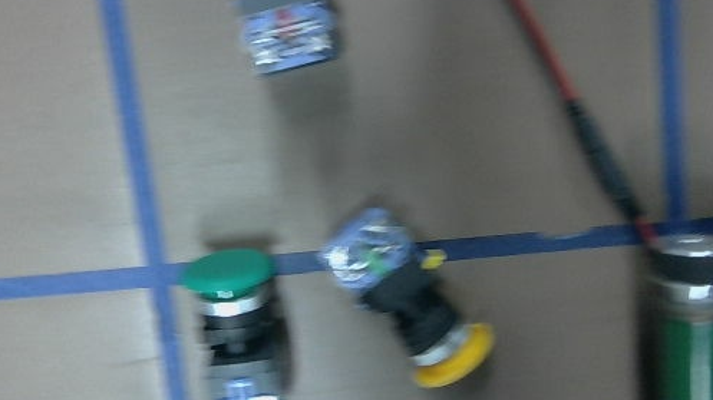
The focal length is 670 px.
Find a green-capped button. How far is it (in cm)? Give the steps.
Pixel: (227, 274)
Edges: (184, 285), (273, 263)
Apparent size = √((273 - 184)² + (285 - 263)²) = 92 px
Actual size ≈ 3.7 cm
Distance = focal length × actual size / apparent size = 670 × 3.7 / 92 = 26.9 cm
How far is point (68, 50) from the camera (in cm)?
28.8
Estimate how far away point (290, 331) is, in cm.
31.1
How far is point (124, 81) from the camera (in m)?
0.290
